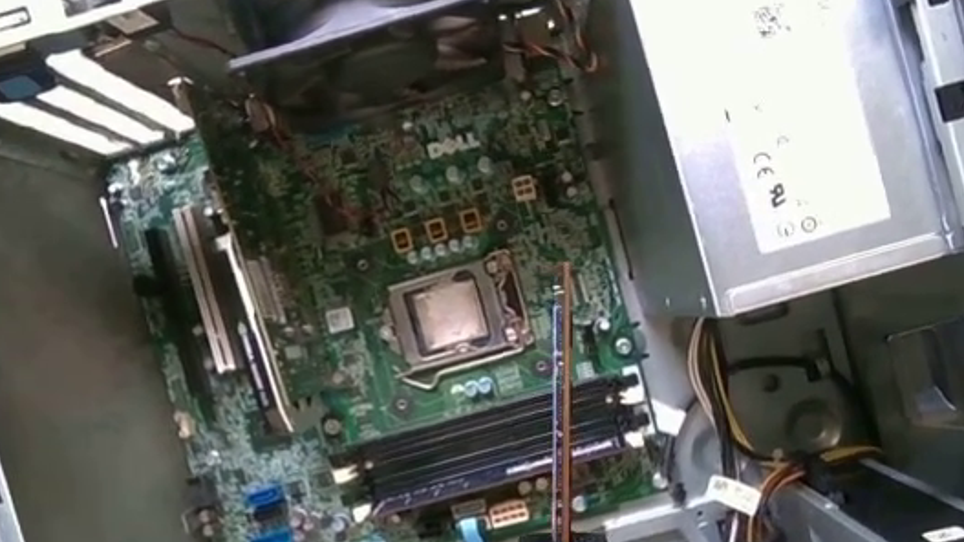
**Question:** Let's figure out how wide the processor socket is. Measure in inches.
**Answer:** I'd put it at 2.7 inches.

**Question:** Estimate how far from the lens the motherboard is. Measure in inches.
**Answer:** 14.8 inches.

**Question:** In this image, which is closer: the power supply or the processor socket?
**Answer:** Closer: the power supply

